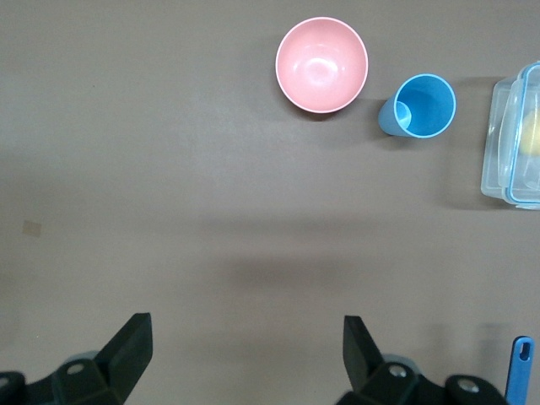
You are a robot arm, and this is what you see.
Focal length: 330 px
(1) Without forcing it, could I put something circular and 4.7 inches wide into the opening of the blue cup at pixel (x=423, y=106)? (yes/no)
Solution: no
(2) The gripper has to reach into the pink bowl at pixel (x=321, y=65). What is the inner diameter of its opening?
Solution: 4.9 inches
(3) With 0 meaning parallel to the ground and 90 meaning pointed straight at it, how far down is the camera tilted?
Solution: 84°
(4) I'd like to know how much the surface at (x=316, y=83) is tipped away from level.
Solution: 1°
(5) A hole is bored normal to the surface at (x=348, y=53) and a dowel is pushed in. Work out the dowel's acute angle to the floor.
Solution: 41°
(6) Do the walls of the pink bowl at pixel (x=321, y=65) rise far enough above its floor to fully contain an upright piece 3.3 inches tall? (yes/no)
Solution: no
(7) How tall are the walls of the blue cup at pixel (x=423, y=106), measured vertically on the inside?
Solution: 4.0 inches
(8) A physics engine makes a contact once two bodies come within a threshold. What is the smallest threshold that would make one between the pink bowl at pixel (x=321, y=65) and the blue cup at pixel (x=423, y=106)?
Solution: 1.4 inches
